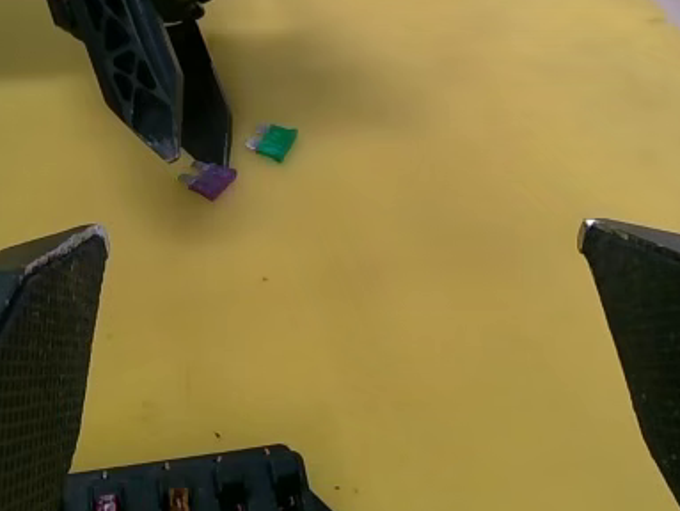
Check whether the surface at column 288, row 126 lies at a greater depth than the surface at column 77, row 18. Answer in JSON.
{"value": true}
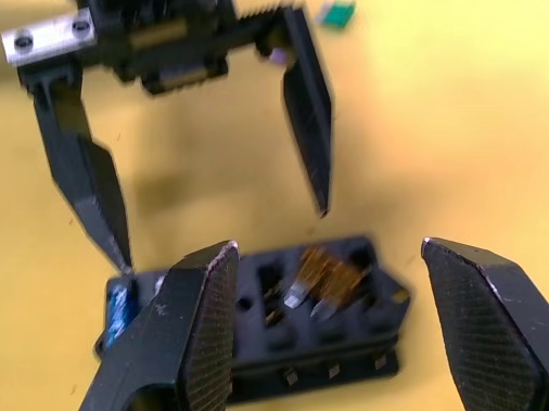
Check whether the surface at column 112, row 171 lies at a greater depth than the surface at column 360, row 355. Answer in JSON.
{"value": true}
